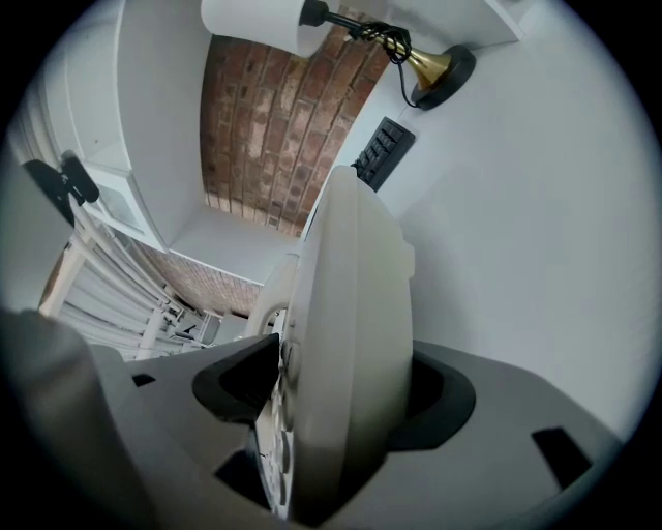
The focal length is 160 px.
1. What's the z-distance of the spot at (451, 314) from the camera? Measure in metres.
0.098 metres.
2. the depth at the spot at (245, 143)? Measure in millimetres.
403 millimetres.
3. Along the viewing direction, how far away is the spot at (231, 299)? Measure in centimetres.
170.1 centimetres.
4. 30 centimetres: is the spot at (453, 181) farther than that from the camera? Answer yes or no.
No.
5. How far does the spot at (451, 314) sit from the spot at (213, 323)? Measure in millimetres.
3331 millimetres.
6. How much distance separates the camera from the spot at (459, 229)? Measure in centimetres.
10.8 centimetres.
